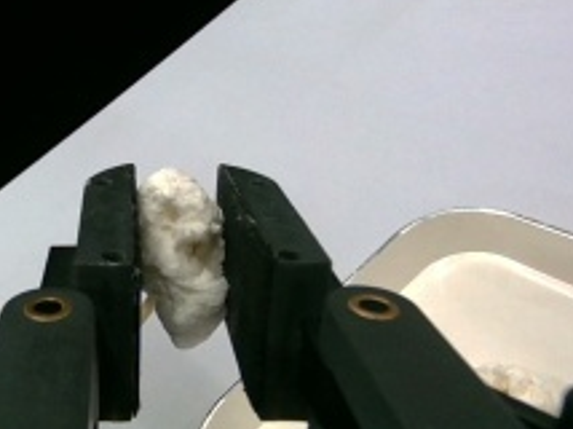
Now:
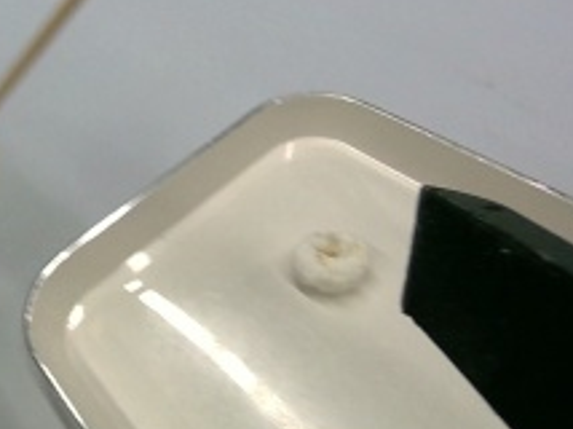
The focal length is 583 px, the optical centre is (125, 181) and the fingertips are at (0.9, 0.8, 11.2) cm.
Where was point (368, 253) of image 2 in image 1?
[547, 390]
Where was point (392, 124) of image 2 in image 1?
[551, 236]
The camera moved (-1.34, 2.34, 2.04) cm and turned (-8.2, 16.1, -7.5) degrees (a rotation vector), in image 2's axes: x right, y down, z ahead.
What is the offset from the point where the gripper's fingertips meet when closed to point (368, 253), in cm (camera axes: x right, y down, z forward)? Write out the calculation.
Same point in image 1: (547, 390)
Lens distortion: small
Corrected for the turn = (547, 390) rotated by (8.2, -16.1, 7.5) degrees = (305, 313)
Disparity in x = 305 − 368 = -63 px
Pixels from centre = 305 − 125 = 180 px
Depth = (focal length × move right − pixels from centre × move ahead) / disparity = (583 × (-1.34) − 180 × 2.04) / (-63) = (-781.22 − 367.2) / (-63) = -1148.42 / (-63) = 18.2 cm
Right of the camera = (x − centre x) × depth / focal length = (368 − 125) × 18.2 / 583 = 7.6 cm
Down from the camera = (y − centre y) × depth / focal length = (253 − 181) × 18.2 / 583 = 2.2 cm
From the fingertips = (right, down, depth) − fingertips = (7.6, 2.2, 18.2) − (0.9, 0.8, 11.2) = (6.7, 1.4, 7.0) cm
Would closing now pinch that exact spot? no
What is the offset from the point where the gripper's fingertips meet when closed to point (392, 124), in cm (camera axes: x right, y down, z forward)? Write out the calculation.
Same point in image 1: (551, 236)
Lens distortion: small
Corrected for the turn = (551, 236) rotated by (8.2, -16.1, 7.5) degrees = (332, 188)
Disparity in y = 188 − 124 = 64 px
Pixels from centre = 188 − 181 = 7 px
Depth = (focal length × move down − pixels from centre × move ahead) / disparity = (583 × 2.34 − 7 × 2.04) / 64 = (1364.22 − 14.28) / 64 = 1349.94 / 64 = 21.1 cm
Right of the camera = (x − centre x) × depth / focal length = (392 − 125) × 21.1 / 583 = 9.7 cm
Down from the camera = (y − centre y) × depth / focal length = (124 − 181) × 21.1 / 583 = -2.1 cm
From the fingertips = (right, down, depth) − fingertips = (9.7, -2.1, 21.1) − (0.9, 0.8, 11.2) = (8.8, -2.9, 9.9) cm
Would closing now pinch that exact spot? no
